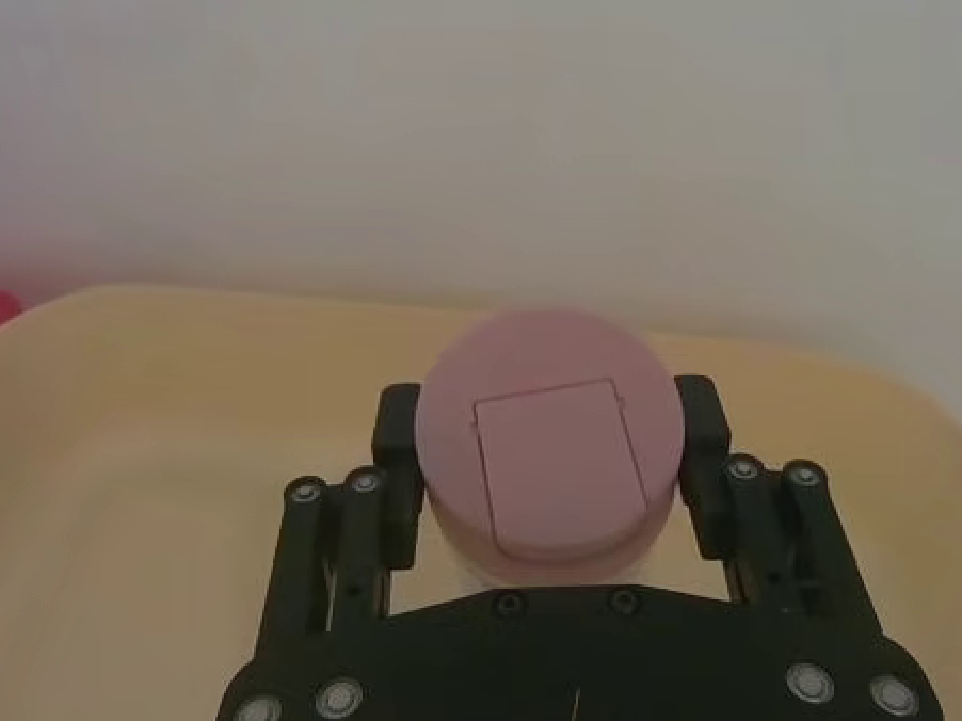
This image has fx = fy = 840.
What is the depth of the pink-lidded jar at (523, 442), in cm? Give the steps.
True span ≈ 5.0 cm
Endpoints: (417, 442), (683, 442)
Span in the image = 683 − 417 = 266 px
Depth = focal length × true span / span in the image = 840 × 5.0 / 266 = 15.8 cm
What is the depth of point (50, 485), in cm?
31.8
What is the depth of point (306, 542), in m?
0.14
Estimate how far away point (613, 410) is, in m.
0.16
